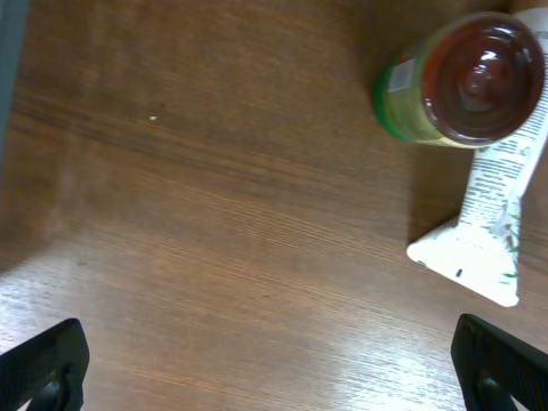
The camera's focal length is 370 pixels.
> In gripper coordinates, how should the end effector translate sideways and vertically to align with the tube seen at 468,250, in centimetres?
right: 13.0, down: 6.1
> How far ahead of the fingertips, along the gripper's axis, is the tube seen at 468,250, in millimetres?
136
